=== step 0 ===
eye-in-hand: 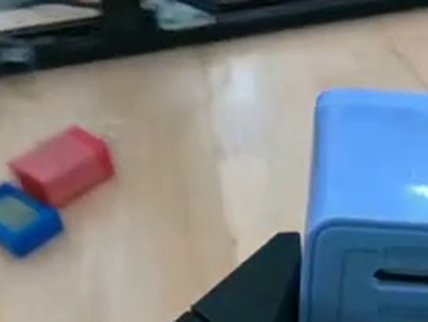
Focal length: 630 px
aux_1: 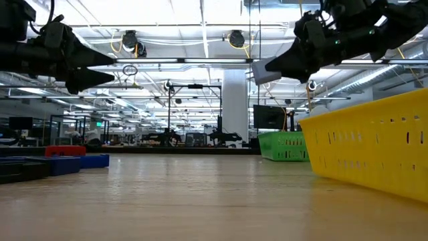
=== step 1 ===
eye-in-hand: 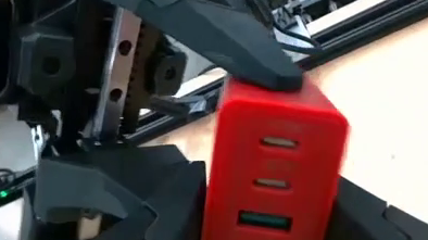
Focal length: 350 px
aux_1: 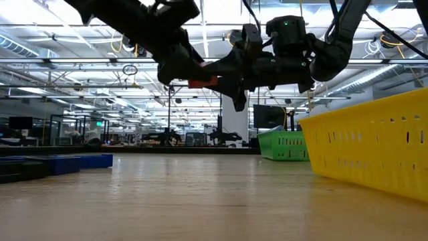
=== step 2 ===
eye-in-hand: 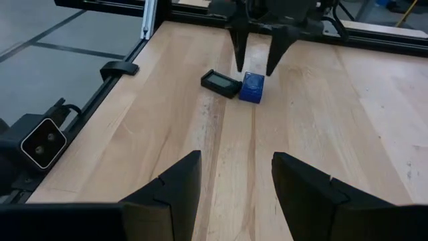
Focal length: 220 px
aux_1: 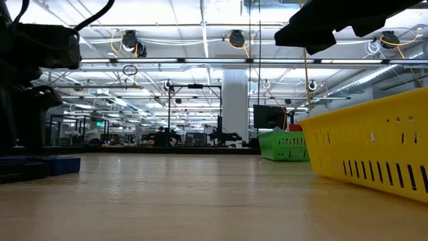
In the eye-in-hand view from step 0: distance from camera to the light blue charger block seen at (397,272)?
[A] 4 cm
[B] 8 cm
[B]

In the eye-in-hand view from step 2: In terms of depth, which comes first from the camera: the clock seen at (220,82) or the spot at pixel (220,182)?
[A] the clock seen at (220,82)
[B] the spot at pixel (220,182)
[B]

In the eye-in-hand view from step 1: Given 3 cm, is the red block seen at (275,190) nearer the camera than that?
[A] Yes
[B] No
[B]

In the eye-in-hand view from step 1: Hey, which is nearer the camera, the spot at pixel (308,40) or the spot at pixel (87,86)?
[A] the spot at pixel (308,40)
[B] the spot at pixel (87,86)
[B]

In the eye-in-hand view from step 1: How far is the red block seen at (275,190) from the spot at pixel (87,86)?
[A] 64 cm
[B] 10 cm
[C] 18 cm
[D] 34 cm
[B]

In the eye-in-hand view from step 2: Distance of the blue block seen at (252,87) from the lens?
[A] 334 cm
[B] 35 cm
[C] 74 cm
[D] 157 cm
[B]

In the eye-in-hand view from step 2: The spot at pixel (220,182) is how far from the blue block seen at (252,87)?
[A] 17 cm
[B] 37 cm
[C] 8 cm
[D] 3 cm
[A]

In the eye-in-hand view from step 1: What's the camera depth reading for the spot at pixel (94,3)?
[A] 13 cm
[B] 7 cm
[A]

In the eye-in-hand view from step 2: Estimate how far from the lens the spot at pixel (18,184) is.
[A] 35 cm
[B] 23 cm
[B]

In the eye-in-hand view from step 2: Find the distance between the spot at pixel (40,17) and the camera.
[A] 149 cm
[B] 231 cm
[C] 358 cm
[B]

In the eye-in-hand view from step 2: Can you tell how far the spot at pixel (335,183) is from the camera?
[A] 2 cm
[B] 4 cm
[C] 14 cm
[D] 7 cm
[D]

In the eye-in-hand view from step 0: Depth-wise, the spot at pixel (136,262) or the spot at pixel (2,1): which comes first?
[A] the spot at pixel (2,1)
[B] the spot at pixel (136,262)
[B]

